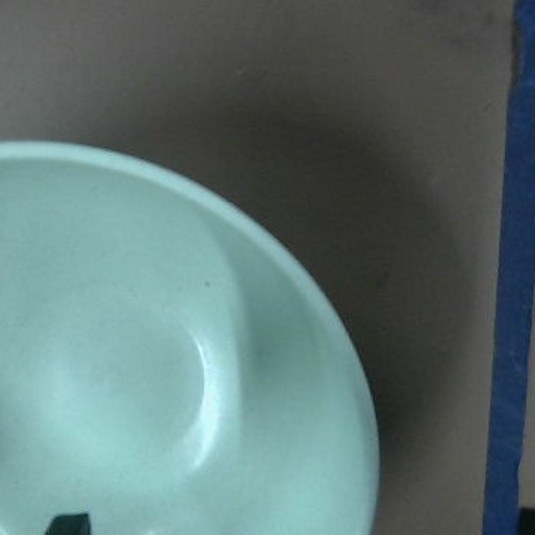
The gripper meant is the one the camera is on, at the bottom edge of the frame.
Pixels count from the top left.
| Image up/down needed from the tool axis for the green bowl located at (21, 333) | Up |
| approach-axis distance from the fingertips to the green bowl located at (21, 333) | 3.2 centimeters |
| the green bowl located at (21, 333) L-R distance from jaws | Left: 7.4 centimeters |
